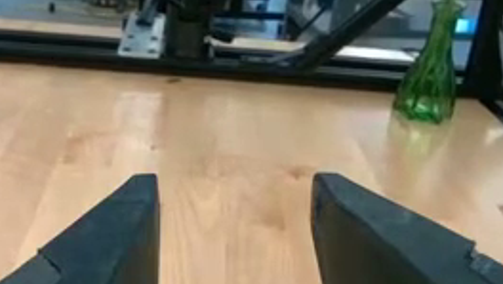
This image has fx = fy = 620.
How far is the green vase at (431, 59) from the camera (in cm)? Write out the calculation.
Physical size ≈ 13.3 cm
Edges: (421, 121), (441, 1)
Size in the image = √((441 - 421)² + (121 - 1)²) = 122 px
Depth = focal length × physical size / size in the image = 620 × 13.3 / 122 = 67.6 cm
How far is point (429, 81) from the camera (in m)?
0.68
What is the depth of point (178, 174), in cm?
53.9
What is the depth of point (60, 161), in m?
0.55
